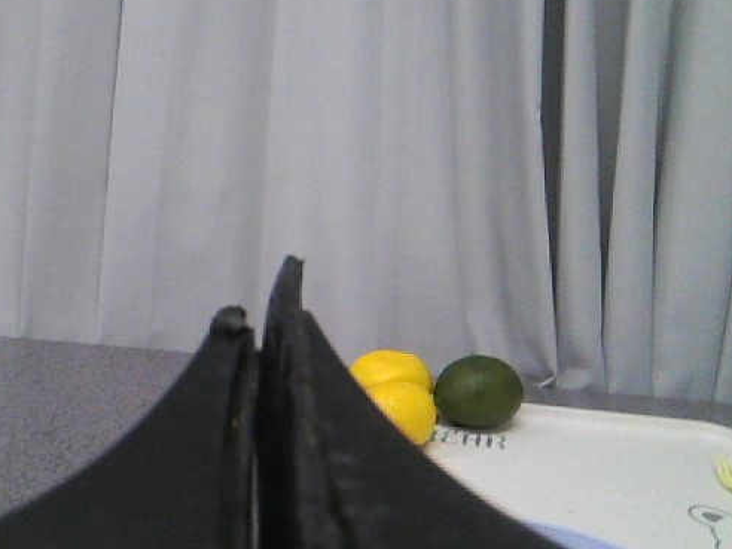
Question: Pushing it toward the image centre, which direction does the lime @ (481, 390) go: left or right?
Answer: left

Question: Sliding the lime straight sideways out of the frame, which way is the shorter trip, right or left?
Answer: right

